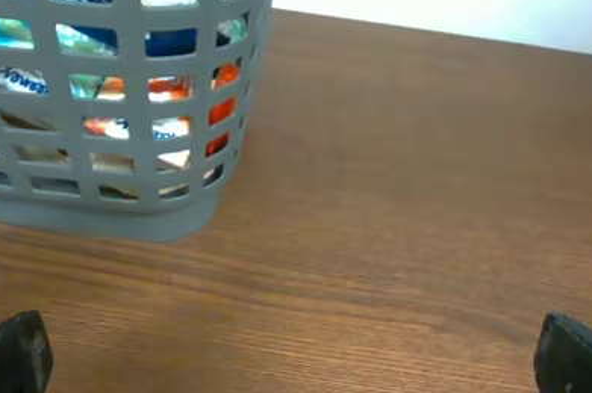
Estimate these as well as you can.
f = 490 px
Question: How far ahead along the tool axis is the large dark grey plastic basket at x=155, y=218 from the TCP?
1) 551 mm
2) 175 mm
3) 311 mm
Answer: 2)

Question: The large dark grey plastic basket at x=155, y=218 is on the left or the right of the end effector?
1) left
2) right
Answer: 1)

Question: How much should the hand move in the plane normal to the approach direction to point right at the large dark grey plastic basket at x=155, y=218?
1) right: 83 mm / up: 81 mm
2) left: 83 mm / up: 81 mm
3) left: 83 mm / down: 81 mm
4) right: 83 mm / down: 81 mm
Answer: 3)

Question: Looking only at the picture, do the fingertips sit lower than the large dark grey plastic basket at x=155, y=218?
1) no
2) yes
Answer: 2)

